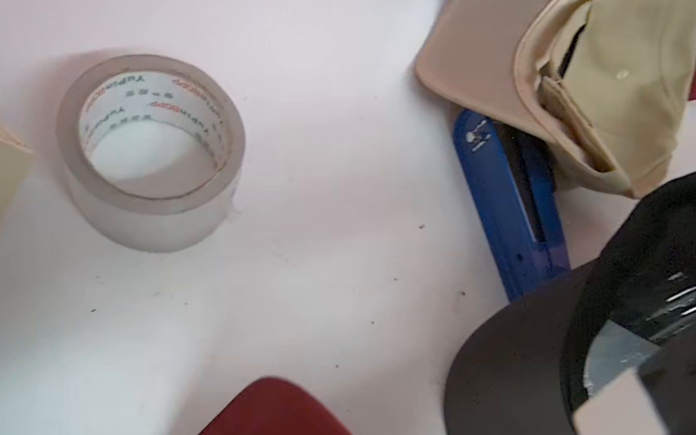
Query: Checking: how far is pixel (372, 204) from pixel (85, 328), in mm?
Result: 197
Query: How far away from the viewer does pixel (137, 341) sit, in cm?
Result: 30.4
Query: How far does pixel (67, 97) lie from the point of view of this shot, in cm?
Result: 30.4
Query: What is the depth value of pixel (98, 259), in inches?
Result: 12.5
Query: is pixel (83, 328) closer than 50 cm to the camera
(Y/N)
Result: Y
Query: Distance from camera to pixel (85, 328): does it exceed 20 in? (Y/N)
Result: N
